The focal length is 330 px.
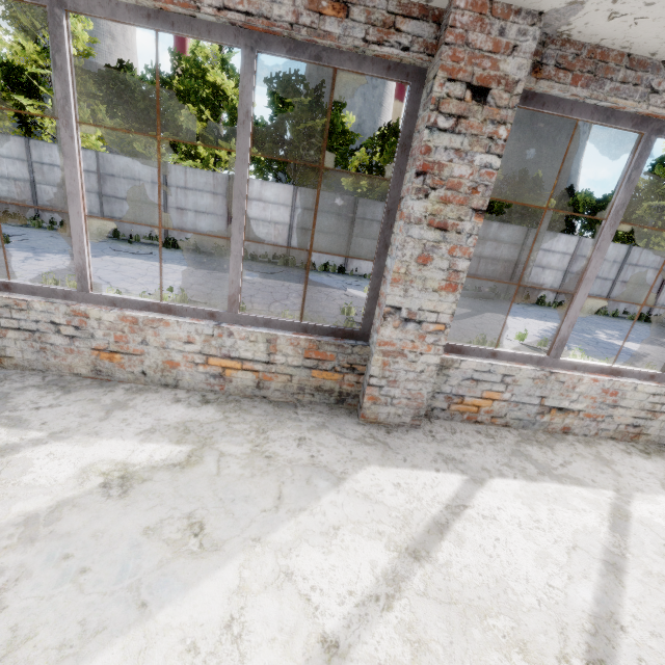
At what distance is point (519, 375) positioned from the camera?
3.27 meters

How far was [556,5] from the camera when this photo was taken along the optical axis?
2.03 m

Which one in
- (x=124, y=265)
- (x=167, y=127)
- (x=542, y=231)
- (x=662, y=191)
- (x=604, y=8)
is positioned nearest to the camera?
(x=604, y=8)

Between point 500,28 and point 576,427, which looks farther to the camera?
point 576,427

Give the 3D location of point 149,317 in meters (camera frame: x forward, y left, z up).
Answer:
(2.92, 1.61, 0.13)

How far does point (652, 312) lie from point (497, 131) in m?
24.0

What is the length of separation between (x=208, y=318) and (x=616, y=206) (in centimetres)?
371

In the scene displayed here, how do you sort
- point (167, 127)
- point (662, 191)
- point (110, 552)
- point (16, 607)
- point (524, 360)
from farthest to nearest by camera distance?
point (662, 191), point (167, 127), point (524, 360), point (110, 552), point (16, 607)

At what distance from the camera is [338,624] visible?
159 cm

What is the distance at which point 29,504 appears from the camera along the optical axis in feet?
6.22

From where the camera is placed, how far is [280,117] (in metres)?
18.6

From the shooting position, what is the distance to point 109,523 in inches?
73.6

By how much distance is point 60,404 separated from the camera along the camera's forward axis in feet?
8.90

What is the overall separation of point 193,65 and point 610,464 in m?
22.5

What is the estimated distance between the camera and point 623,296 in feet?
61.4

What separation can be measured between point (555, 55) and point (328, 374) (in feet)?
9.79

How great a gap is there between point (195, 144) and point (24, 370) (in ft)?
60.9

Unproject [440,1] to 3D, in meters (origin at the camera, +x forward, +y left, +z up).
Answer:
(2.18, -0.70, 2.17)

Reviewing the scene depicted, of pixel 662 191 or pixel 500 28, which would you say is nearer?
pixel 500 28

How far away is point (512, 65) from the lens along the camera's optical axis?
86.7 inches

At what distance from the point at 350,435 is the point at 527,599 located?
1.54 metres

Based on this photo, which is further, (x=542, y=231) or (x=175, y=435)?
(x=542, y=231)

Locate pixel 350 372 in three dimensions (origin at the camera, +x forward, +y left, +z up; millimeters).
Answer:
(3191, -175, -384)
